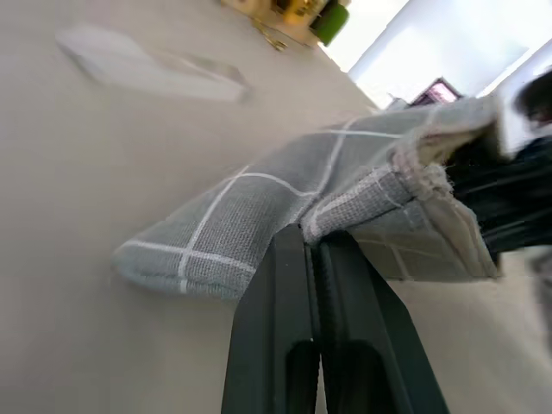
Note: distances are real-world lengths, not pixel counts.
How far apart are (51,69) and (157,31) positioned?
134 millimetres

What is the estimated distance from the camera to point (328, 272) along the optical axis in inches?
2.74

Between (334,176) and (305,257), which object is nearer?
(305,257)

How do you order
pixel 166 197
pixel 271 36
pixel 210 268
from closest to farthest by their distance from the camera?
pixel 210 268
pixel 166 197
pixel 271 36

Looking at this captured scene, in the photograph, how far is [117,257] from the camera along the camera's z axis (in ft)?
0.402

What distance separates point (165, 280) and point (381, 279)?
0.073 meters

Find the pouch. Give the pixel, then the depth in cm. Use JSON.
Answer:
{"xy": [258, 207], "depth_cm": 11.3}

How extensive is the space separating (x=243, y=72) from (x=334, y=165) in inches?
10.08

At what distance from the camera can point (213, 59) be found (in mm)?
319

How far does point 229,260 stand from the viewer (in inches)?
3.94

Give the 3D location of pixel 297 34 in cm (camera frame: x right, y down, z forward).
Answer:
(4.1, -32.9, 62.9)

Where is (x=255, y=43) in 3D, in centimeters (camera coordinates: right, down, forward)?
(-2.6, -21.8, 44.1)

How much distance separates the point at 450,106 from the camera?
108mm

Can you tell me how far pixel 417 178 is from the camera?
0.216 feet

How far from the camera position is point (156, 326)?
0.115m

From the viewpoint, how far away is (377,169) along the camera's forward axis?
70mm

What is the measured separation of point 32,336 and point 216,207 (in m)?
0.064

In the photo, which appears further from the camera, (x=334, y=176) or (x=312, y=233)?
(x=334, y=176)
